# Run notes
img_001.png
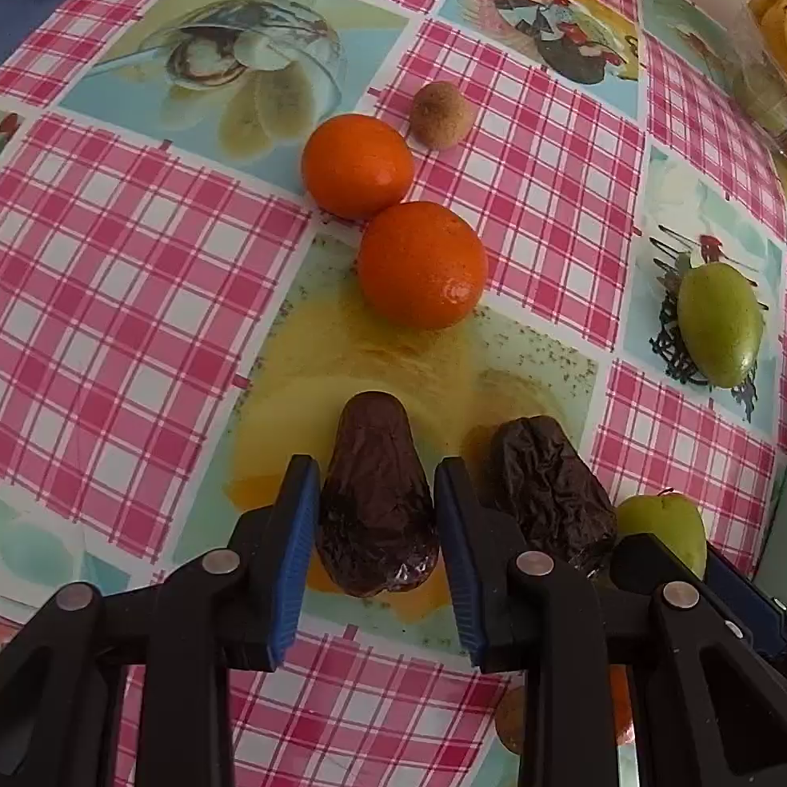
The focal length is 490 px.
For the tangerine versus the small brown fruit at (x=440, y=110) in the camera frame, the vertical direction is down.
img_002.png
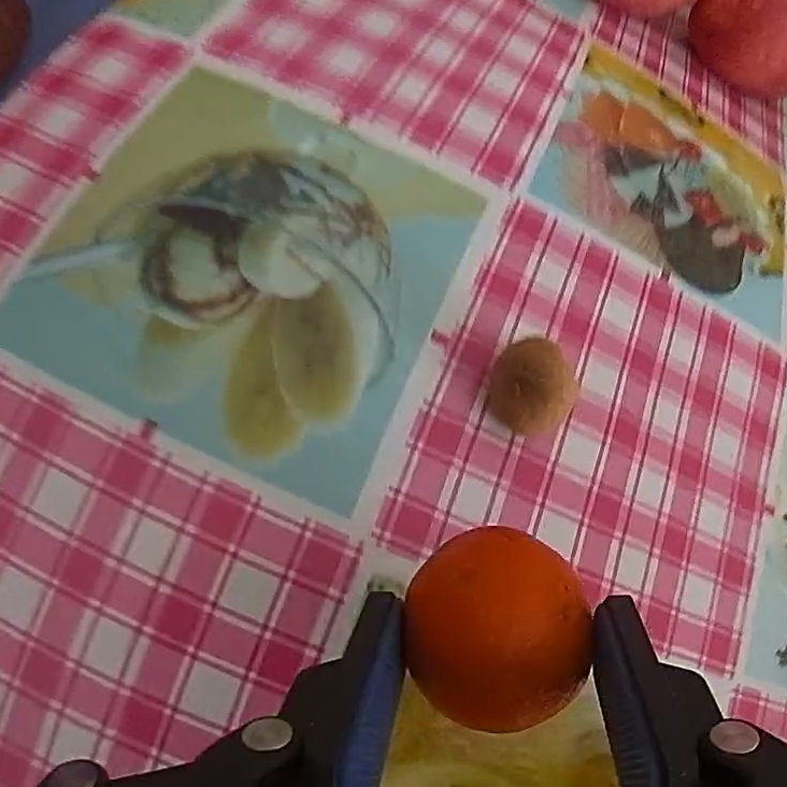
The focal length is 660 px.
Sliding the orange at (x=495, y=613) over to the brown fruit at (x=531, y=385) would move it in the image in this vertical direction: up.
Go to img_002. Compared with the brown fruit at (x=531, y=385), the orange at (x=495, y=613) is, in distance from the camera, closer.
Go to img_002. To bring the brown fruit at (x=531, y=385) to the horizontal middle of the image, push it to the left.
